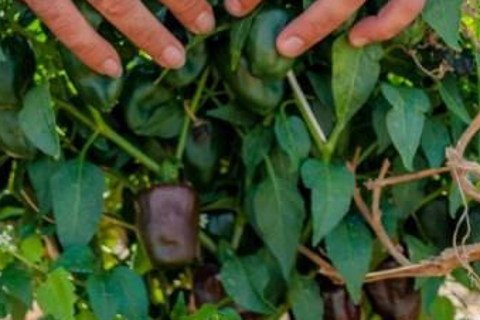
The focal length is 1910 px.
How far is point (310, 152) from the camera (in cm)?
131.5
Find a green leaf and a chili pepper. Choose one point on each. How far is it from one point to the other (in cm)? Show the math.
Green leaf: at (279, 218), depth ≈ 129.5 cm
Chili pepper: at (169, 224), depth ≈ 129.5 cm
Difference in the image plane ≈ 7.5 cm
Depth difference = 129.5 - 129.5 = 0.0 cm
Straight-line distance = √(difference in the image plane² + depth difference²) = √(7.5² + 0.0²) = 7.5 cm
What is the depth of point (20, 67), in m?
1.306
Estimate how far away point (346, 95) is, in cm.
127.2
